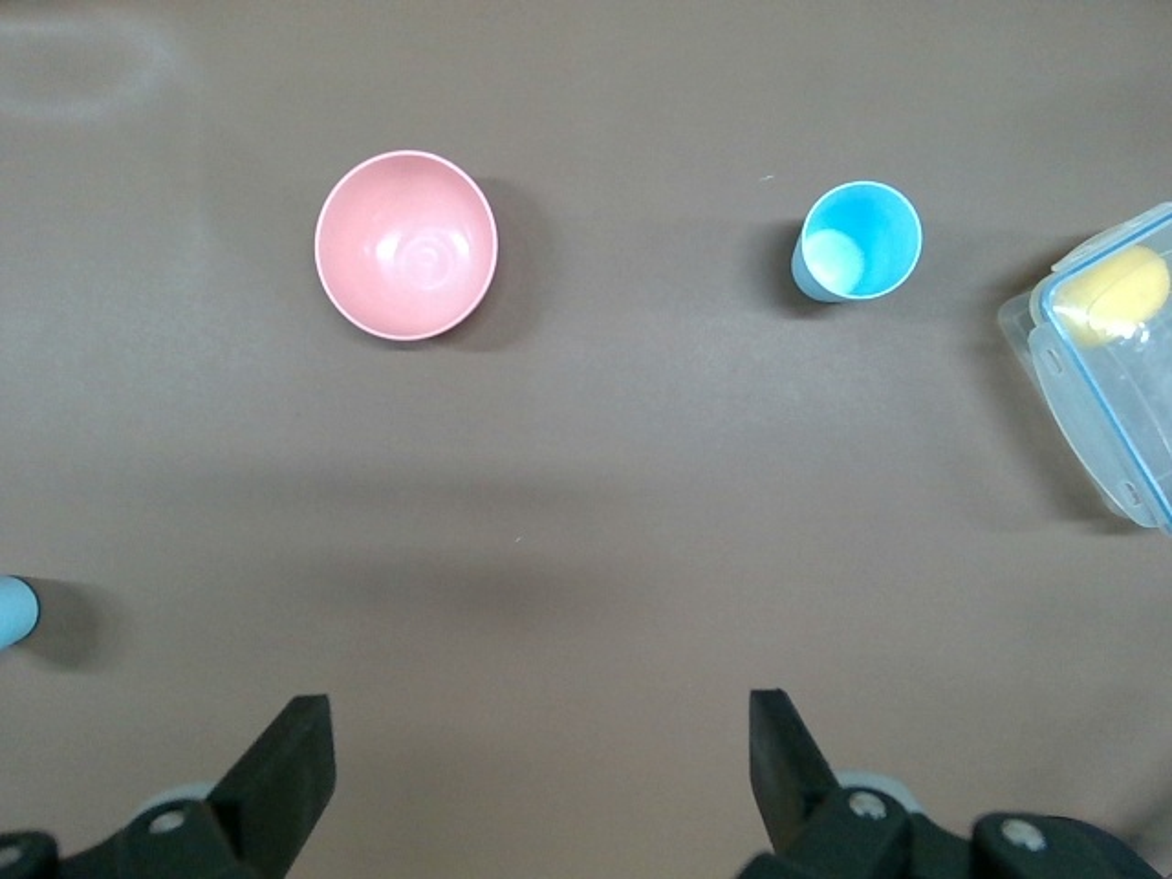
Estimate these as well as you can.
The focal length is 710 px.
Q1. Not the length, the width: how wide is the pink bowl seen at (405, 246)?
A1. Around 13.4cm, I'd say.

